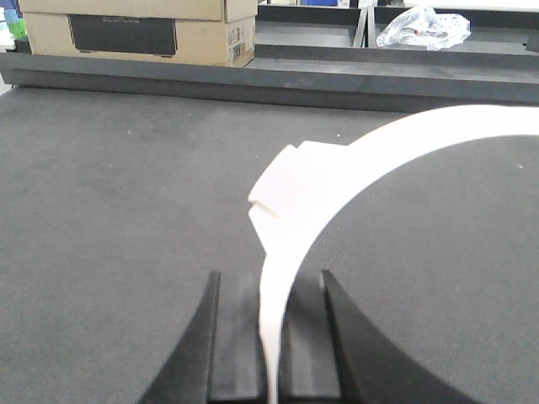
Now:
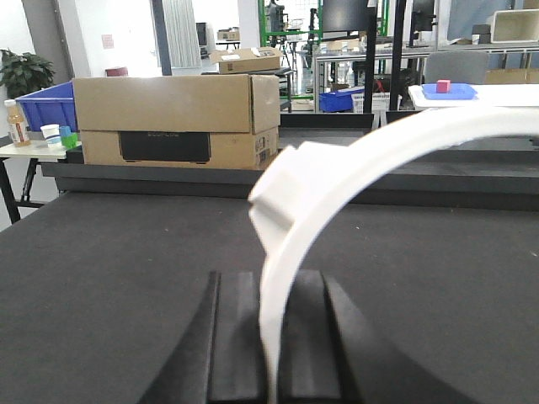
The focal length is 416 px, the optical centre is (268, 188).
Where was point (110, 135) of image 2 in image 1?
[59, 20]
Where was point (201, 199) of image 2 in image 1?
[168, 98]
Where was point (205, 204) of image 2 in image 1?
[172, 105]
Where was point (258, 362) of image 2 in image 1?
on the gripper
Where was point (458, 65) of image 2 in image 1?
out of view
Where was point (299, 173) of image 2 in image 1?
moved
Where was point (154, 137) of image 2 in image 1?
[110, 23]
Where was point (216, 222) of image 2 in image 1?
[185, 125]
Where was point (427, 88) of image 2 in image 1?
out of view
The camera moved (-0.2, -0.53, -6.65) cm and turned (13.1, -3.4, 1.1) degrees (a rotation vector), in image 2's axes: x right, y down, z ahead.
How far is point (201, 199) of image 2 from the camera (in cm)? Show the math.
Match in image 1: (168, 98)
Lens distortion: small
Corrected for the turn = (168, 98) rotated by (-13.1, 3.4, -1.1) degrees = (195, 197)
Parallax in x = 195 - 201 = -6 px, too small to triangulate
Estimated depth ~ 103.4 cm
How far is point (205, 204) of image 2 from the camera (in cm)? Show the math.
Match in image 1: (172, 105)
Lens distortion: small
Corrected for the turn = (172, 105) rotated by (-13.1, 3.4, -1.1) degrees = (199, 203)
Parallax in x = 199 - 205 = -6 px, too small to triangulate
Estimated depth ~ 100.1 cm
